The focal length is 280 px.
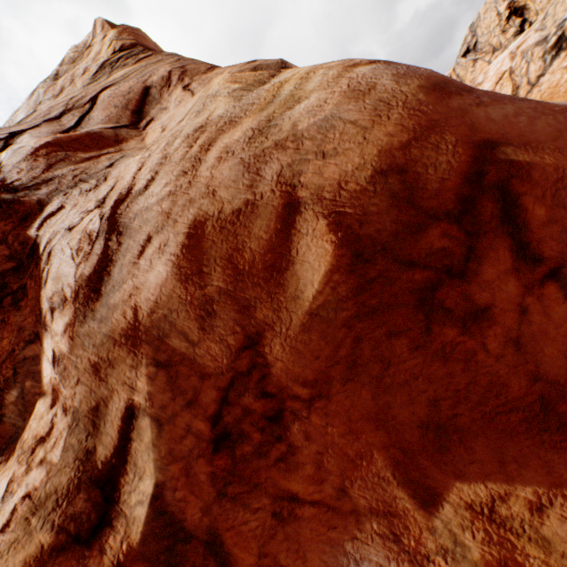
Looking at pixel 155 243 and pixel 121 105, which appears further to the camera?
pixel 121 105

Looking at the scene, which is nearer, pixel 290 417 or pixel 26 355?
pixel 290 417

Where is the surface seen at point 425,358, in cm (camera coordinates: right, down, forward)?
(161, 85, 321)

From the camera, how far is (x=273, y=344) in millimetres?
3492

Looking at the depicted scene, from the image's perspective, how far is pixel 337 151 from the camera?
3385mm

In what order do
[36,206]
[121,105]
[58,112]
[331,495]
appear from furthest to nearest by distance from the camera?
1. [58,112]
2. [121,105]
3. [36,206]
4. [331,495]

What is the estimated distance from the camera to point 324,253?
3295 mm

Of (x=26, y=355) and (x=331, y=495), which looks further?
(x=26, y=355)

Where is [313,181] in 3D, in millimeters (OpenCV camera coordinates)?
(358, -1234, 3420)

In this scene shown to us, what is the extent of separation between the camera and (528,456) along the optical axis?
3092 millimetres

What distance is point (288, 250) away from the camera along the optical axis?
11.3ft

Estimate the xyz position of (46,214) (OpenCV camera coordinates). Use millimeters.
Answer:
(-4771, -1382, 5707)

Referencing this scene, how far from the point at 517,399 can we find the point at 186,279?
13.6 ft

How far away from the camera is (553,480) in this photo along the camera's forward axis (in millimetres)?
2986

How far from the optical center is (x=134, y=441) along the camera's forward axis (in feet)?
12.6

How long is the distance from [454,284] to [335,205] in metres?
1.58

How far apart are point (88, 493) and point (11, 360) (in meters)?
3.05

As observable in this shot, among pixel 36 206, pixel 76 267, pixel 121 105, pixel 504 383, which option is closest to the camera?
pixel 504 383

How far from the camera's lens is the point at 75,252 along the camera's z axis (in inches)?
187

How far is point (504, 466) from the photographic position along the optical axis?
10.2 feet

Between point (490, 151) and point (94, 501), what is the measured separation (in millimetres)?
6510

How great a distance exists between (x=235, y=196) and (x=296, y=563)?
451 cm

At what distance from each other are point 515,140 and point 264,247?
308cm
